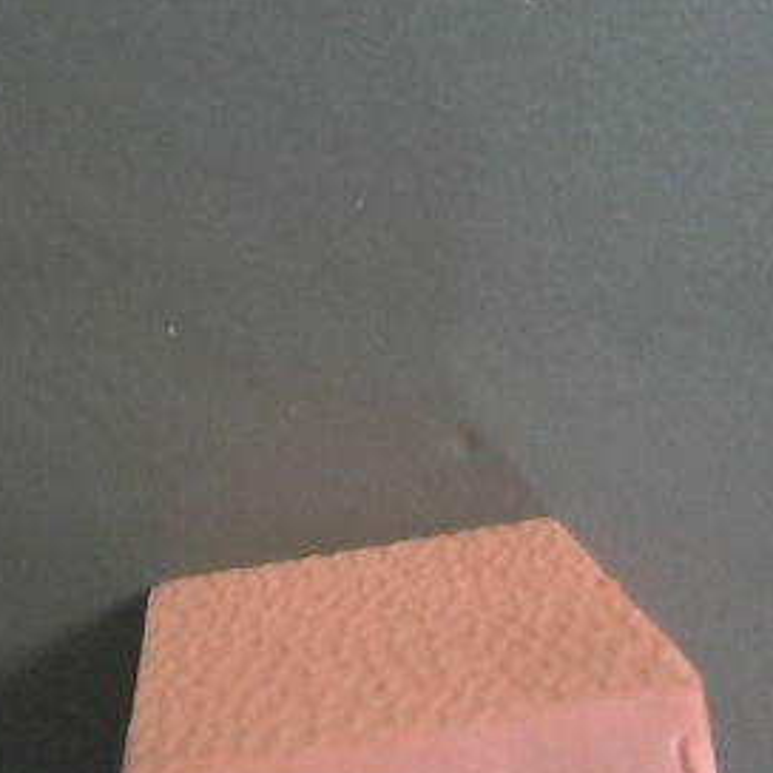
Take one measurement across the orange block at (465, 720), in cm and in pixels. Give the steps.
Actual size ≈ 6.1 cm
Endpoints: (132, 720), (709, 720)
Size in the image = 709 − 132 = 577 px
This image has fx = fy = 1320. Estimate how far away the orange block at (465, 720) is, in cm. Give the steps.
Distance = focal length × actual size / size in the image = 1320 × 6.1 / 577 = 14.0 cm
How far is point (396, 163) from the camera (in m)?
0.188
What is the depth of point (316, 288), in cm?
18.9
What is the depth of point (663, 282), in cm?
19.1
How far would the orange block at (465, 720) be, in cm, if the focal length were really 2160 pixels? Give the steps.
Distance = focal length × actual size / size in the image = 2160 × 6.1 / 577 = 22.8 cm
